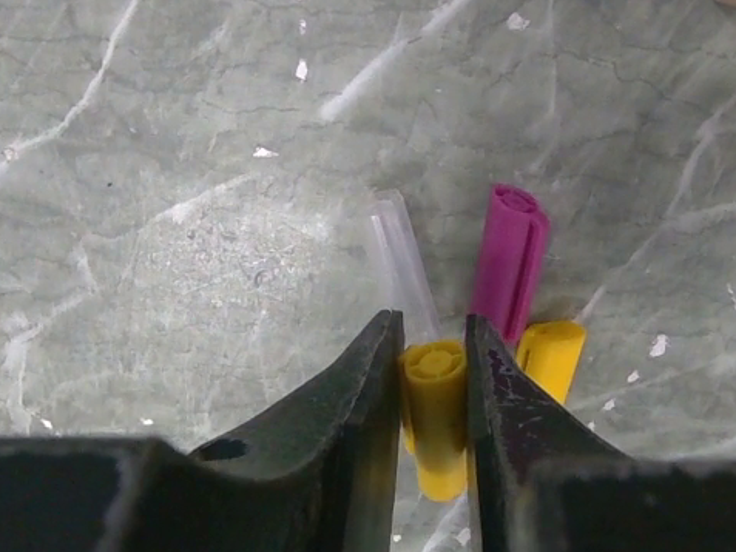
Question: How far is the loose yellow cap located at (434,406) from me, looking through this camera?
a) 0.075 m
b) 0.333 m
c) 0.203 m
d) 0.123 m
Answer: d) 0.123 m

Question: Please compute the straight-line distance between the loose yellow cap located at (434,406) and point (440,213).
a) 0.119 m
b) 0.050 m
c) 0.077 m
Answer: b) 0.050 m

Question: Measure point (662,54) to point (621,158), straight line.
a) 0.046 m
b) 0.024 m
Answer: b) 0.024 m

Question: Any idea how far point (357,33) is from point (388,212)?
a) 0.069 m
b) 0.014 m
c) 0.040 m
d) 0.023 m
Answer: c) 0.040 m

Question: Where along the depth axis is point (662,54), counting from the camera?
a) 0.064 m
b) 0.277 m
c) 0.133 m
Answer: c) 0.133 m

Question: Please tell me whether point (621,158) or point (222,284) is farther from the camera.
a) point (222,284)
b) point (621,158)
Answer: a) point (222,284)

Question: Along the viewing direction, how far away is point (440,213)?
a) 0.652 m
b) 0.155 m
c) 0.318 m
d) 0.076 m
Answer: b) 0.155 m

